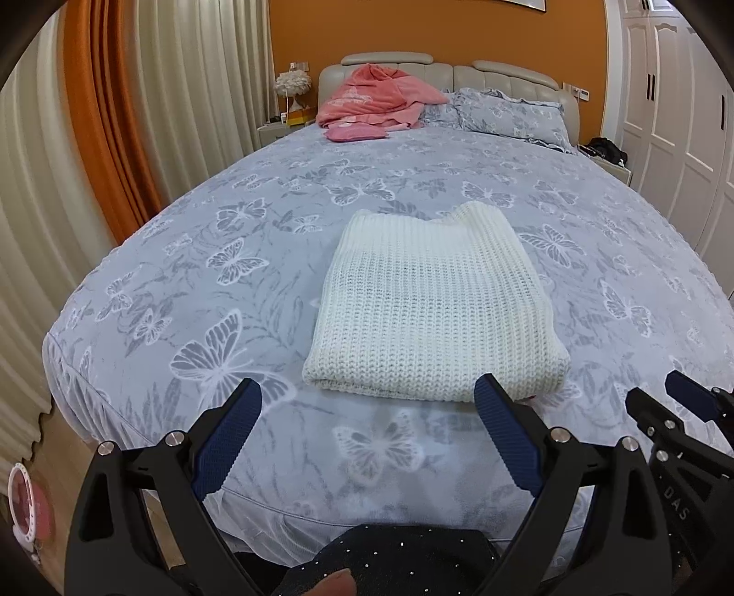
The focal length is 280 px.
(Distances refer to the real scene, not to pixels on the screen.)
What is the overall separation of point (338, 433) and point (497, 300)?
0.175 m

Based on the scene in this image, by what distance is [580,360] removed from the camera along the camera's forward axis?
0.237 metres

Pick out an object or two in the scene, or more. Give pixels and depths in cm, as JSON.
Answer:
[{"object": "bed", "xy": [183, 284], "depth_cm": 36.0}, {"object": "folded white sweater", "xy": [431, 312], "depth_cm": 23.3}]

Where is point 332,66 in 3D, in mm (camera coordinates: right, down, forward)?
(-239, -1662, 1507)

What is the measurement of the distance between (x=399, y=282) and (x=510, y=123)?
4.775 feet

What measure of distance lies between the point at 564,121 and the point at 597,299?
1784 mm

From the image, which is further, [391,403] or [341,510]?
[391,403]

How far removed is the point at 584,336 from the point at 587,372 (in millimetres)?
54

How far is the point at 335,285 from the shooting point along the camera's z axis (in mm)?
254

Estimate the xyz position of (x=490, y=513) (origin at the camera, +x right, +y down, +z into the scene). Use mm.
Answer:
(93, 160, 149)

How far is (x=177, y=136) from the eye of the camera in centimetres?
112.1

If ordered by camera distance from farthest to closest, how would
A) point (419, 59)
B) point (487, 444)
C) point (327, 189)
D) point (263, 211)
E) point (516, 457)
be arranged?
point (419, 59) > point (327, 189) > point (263, 211) > point (487, 444) > point (516, 457)

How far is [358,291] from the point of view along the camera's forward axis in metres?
0.244

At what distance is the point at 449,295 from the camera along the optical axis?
9.45 inches

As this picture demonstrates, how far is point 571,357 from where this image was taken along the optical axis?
24.2 cm

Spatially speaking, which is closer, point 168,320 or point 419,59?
point 168,320

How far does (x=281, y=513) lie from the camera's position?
0.159 meters

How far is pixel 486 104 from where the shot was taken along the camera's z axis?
3.818 feet
